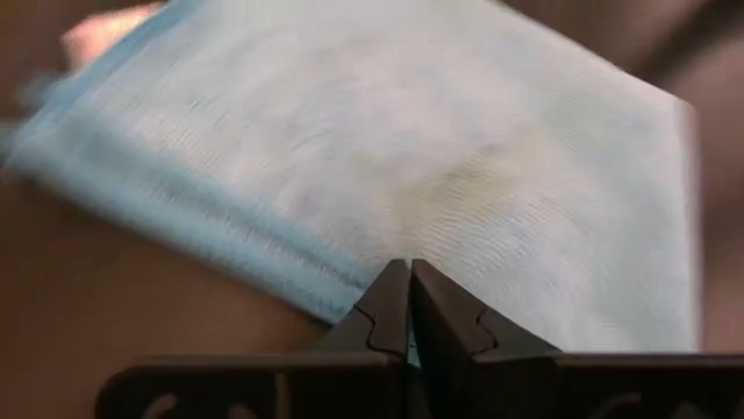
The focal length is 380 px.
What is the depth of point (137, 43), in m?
0.122
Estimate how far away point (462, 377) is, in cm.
6.3
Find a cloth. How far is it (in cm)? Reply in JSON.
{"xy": [327, 137], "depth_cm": 12.5}
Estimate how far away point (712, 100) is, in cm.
19.1
